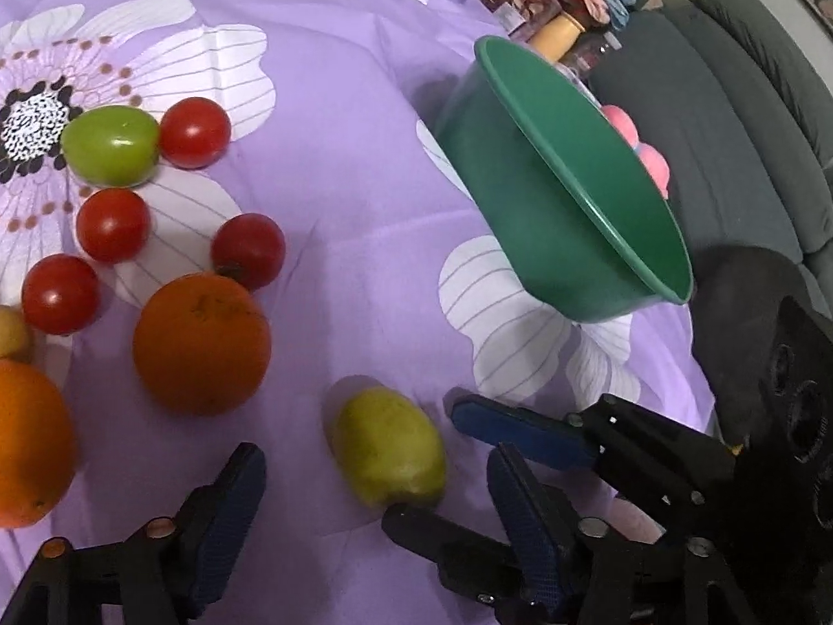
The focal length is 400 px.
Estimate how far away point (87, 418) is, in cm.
10.0
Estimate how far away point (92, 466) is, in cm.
9.5
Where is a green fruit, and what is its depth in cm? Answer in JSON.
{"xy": [110, 147], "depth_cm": 10.9}
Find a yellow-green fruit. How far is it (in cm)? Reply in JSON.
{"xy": [390, 453], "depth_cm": 11.7}
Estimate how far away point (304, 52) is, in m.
0.172
